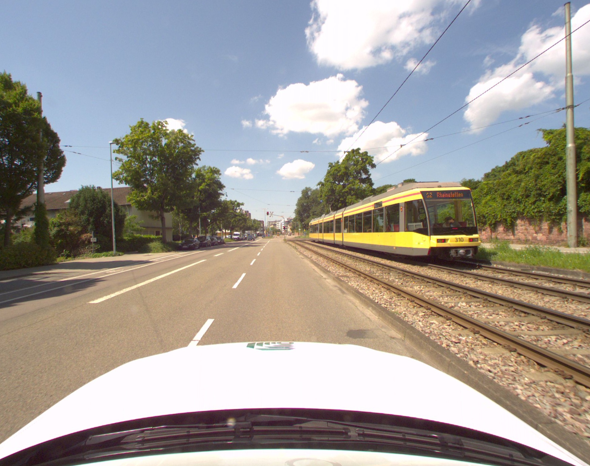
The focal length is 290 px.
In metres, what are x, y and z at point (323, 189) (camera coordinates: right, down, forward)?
(5.10, -8.04, 55.21)

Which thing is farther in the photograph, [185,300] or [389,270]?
[389,270]

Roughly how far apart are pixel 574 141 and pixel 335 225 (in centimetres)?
1553

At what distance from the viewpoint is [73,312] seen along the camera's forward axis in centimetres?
535

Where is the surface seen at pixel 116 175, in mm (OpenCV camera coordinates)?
(-19835, -6311, 30103)

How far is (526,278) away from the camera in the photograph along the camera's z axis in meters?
9.15

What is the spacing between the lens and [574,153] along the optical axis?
1530 cm

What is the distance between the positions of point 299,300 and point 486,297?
392 cm

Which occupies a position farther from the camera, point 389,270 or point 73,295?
point 389,270

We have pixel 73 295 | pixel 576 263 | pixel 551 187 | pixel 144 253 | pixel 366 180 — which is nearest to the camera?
pixel 73 295

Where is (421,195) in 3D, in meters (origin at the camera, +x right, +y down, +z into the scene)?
(4.81, -1.42, 11.76)

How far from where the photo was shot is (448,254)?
11.6 meters

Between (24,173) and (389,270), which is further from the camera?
(24,173)

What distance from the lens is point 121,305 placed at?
592 cm

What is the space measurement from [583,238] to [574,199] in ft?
6.27

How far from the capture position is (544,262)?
1010 cm

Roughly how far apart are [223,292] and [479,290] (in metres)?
5.89

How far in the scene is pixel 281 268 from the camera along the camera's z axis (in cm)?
1263

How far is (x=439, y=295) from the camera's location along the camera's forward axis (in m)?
7.01

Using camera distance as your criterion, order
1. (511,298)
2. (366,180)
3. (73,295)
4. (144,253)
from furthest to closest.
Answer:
(366,180) > (144,253) > (73,295) > (511,298)

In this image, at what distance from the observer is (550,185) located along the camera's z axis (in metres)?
16.5

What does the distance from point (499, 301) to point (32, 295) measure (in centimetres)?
1181

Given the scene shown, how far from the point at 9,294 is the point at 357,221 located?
17.8 metres
